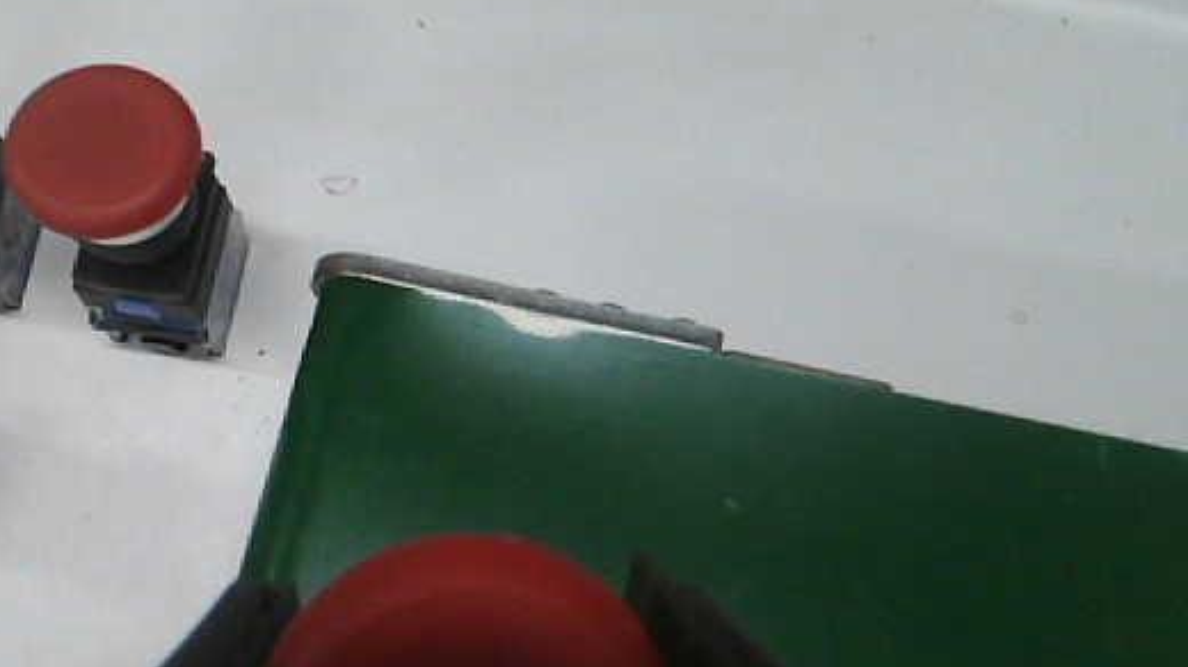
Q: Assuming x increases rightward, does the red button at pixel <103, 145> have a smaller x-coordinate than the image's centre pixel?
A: yes
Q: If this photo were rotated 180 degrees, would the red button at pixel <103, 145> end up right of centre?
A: yes
